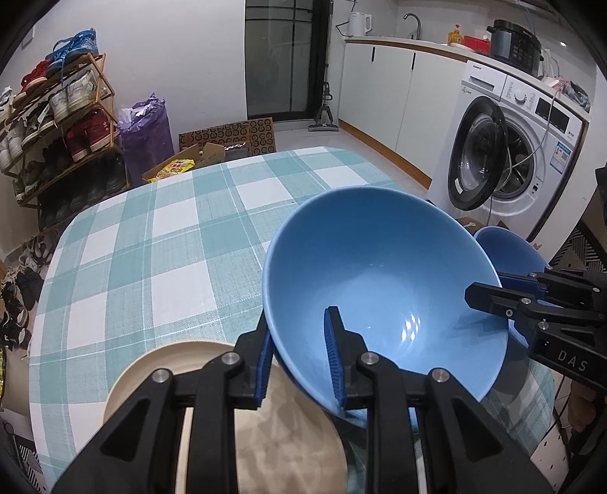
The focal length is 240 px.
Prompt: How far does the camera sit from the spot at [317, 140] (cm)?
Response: 170.8 cm or so.

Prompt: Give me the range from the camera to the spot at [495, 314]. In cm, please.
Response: Approximately 11.2 cm.

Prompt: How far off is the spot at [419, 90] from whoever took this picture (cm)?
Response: It's about 103.6 cm away.

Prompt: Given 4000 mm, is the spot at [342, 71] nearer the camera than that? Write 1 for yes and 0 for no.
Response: 1

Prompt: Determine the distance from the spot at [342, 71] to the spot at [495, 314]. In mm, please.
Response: That's roughly 2149 mm.

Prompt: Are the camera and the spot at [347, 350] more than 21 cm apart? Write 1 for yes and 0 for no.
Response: 0

